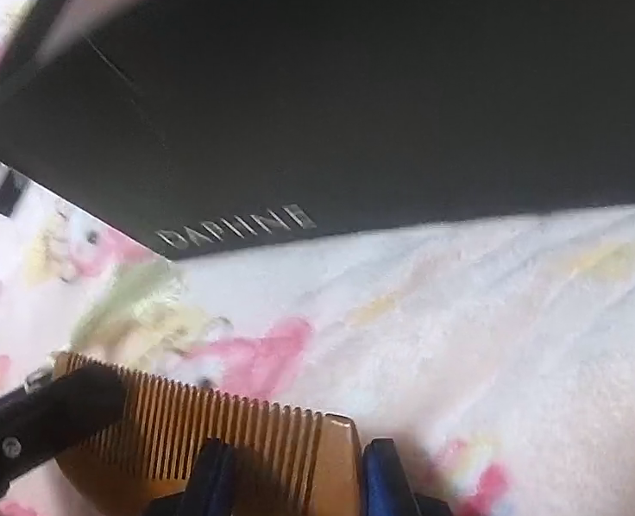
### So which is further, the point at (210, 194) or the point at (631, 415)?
The point at (210, 194).

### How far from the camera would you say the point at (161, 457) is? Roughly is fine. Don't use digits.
Fourteen centimetres.

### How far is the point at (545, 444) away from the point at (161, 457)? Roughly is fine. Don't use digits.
Ten centimetres.

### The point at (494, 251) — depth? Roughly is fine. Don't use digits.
Fifteen centimetres.

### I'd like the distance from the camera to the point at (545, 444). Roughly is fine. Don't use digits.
Ten centimetres.

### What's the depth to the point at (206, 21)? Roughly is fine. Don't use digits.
Eleven centimetres.

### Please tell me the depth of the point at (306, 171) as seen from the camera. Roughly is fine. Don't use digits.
Sixteen centimetres.

